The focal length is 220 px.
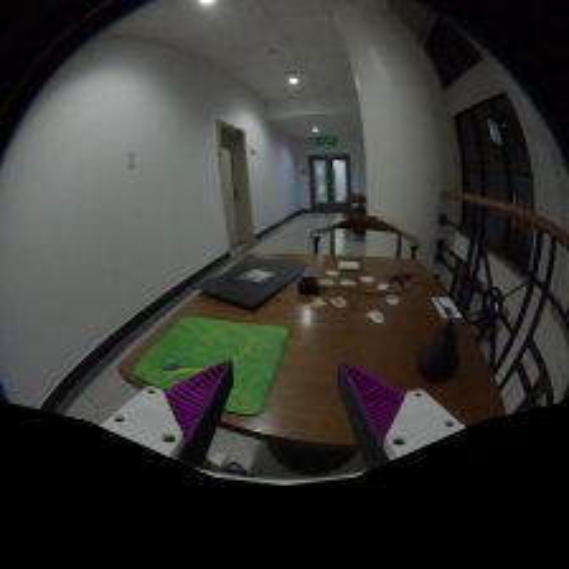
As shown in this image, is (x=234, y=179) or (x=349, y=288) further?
(x=234, y=179)

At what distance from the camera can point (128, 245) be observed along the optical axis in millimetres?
1512

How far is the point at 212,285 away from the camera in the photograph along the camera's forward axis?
0.611 metres

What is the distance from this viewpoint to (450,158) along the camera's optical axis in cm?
107.4

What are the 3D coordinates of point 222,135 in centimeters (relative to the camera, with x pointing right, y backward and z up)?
(-95.3, -273.3, 224.9)

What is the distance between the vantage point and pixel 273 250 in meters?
3.430

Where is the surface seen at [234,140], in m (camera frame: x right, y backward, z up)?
(-0.822, -3.045, 2.349)

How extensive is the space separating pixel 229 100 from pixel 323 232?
2.834 meters

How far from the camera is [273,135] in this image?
4.095 meters

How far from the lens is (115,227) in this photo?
1346mm

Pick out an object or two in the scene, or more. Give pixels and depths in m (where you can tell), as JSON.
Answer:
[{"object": "green mat", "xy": [212, 349], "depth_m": 0.387}, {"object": "door", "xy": [331, 179], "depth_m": 6.013}, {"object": "closed dark laptop", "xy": [250, 290], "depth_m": 0.574}, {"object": "mouse", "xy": [438, 359], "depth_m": 0.263}, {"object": "brown wooden table", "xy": [318, 356], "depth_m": 0.361}, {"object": "railing", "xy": [483, 275]}]

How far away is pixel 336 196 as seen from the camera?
622.3 cm

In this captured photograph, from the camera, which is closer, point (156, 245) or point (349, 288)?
point (349, 288)

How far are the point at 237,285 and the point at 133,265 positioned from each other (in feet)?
5.111

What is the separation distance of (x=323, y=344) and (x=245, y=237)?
3.676m

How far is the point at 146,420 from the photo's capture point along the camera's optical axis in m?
0.066

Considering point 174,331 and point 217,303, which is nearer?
point 174,331

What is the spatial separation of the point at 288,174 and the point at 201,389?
5.988 meters
